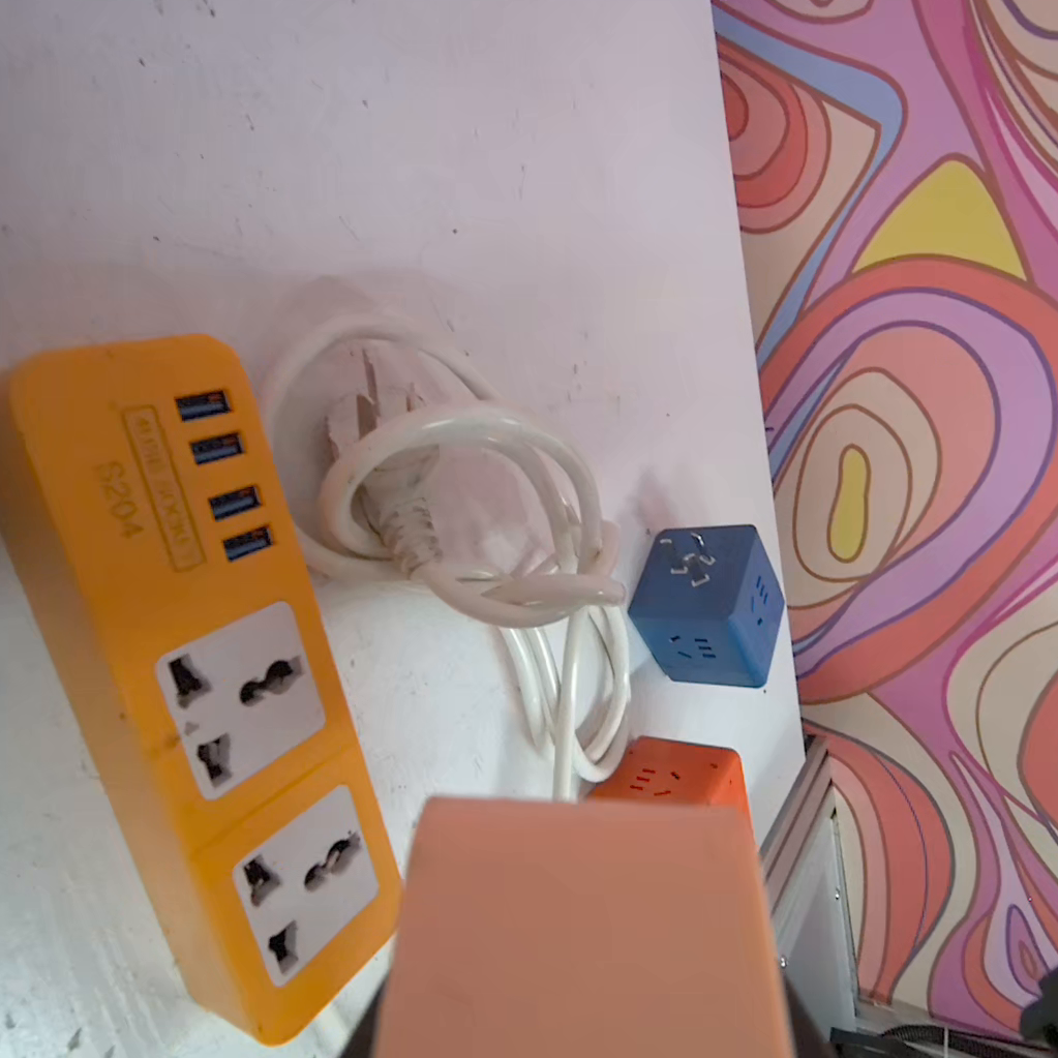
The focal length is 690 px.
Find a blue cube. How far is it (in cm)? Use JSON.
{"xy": [705, 609], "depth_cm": 35.9}
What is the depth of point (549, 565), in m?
0.304
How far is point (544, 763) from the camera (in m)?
0.308
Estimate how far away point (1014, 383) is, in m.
0.505
